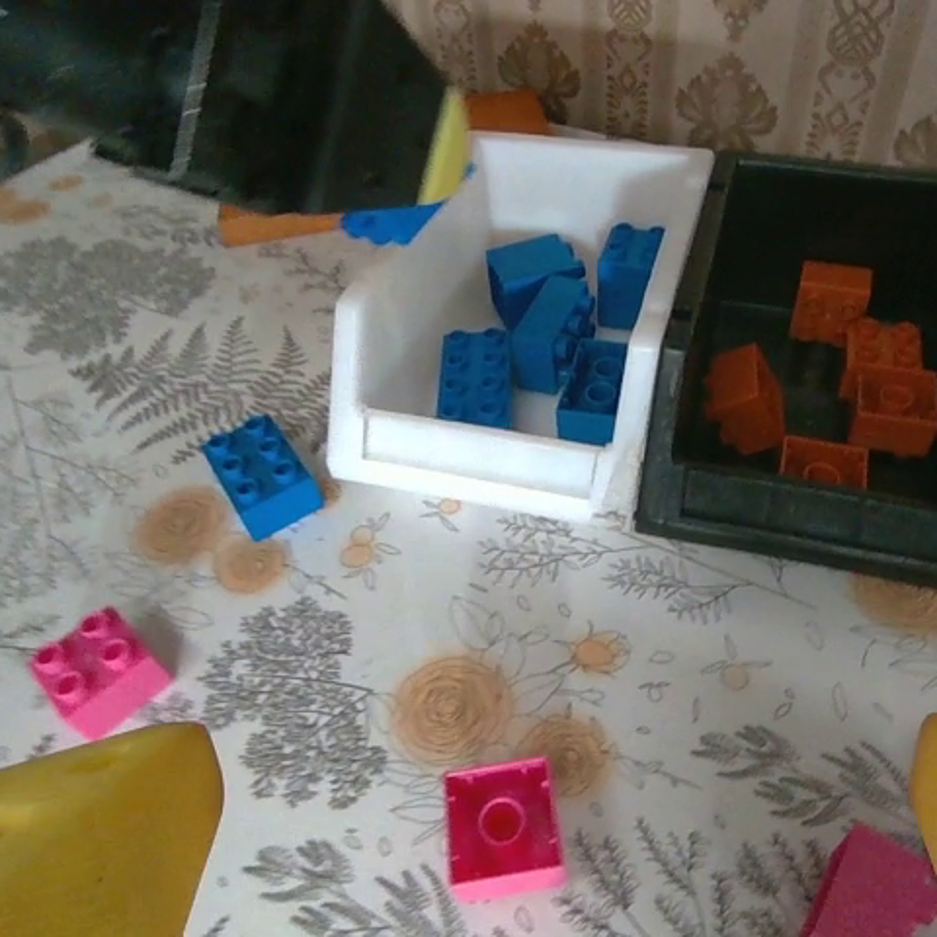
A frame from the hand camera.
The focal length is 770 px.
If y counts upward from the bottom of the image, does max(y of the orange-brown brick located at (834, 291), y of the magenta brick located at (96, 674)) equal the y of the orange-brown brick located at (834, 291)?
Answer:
Yes
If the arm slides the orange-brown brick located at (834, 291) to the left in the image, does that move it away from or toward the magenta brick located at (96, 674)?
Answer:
Toward
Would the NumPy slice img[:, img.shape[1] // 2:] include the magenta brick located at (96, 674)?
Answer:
No
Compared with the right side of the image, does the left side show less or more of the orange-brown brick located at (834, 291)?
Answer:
Less
